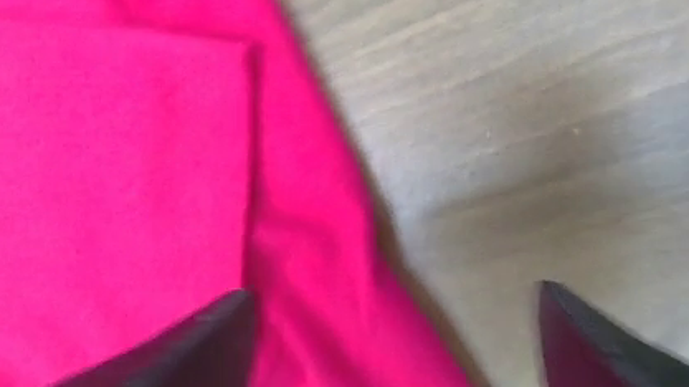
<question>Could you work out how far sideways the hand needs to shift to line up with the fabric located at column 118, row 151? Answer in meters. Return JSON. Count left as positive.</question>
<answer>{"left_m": 0.101}</answer>
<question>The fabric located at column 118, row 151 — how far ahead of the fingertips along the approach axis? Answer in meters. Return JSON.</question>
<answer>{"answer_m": 0.086}</answer>
